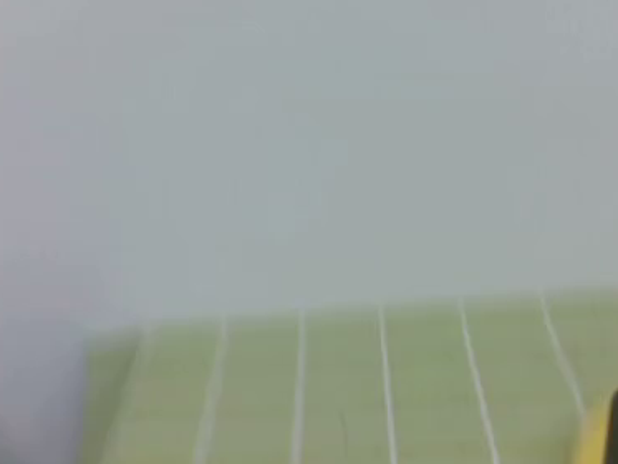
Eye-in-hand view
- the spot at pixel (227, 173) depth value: 54.3 centimetres
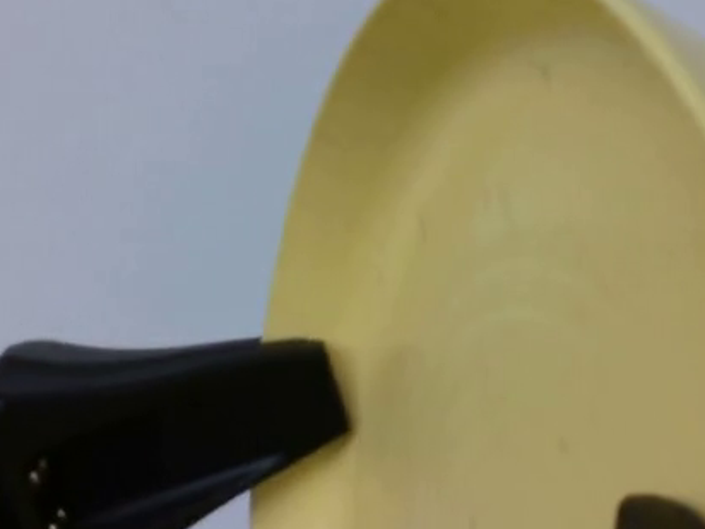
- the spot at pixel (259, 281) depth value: 50.7 centimetres
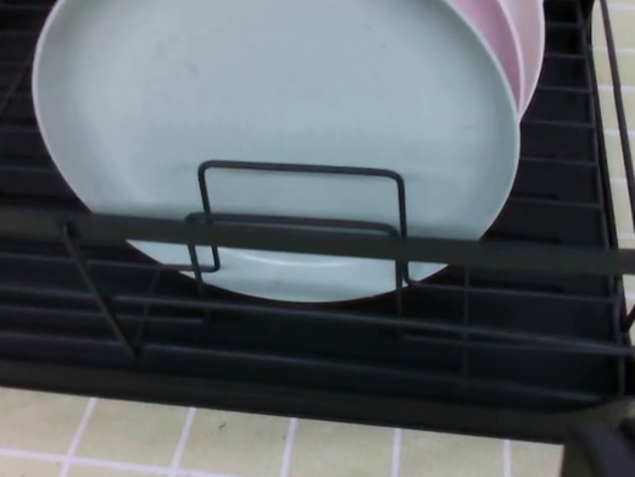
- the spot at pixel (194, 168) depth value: 33.8 centimetres
